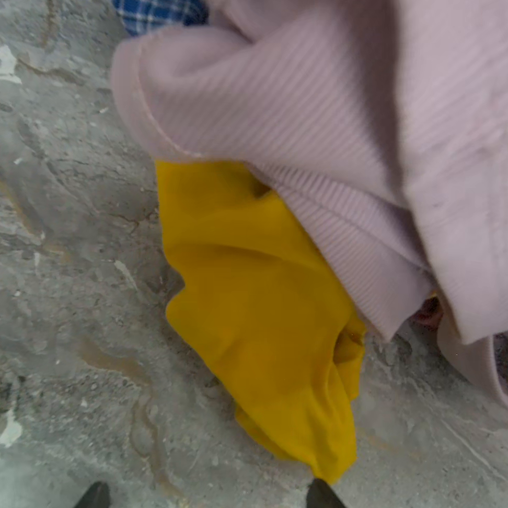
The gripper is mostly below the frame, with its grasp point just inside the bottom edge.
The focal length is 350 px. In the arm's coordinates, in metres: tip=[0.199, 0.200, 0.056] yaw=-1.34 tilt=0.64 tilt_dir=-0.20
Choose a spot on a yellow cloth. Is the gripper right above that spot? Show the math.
Yellow cloth: at (264, 311)
Spot straight below the gripper: (170, 450)
Offset right in the picture ≈ 0.022 m
Offset up in the picture ≈ 0.048 m
Picture right, in the arm's axes = (cos(yaw), sin(yaw)) = (cos(-1.34), sin(-1.34)) = (0.229, -0.973)
Picture up, in the arm's axes = (-sin(yaw), cos(yaw)) = (0.973, 0.229)
Move = offset right × picture right + offset up × picture up = 0.022 × (0.229, -0.973) + 0.048 × (0.973, 0.229) = (0.052, -0.010) m
Goal = tip + move = (0.199, 0.200) + (0.052, -0.010) = (0.251, 0.190) m
Distance to move = √(0.052² + (-0.010)²) = 0.053 m
Lined up (within 0.02 m)? 0.053 ≥ 0.02, so no
